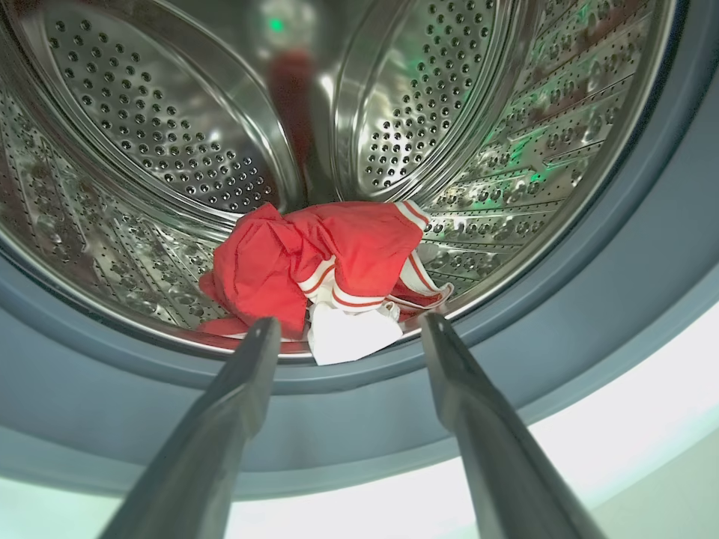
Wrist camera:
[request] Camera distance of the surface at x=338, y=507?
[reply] 7.6 inches
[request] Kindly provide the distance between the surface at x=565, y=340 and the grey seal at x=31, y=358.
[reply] 9.5 inches
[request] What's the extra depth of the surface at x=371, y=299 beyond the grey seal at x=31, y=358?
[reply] 3.3 inches
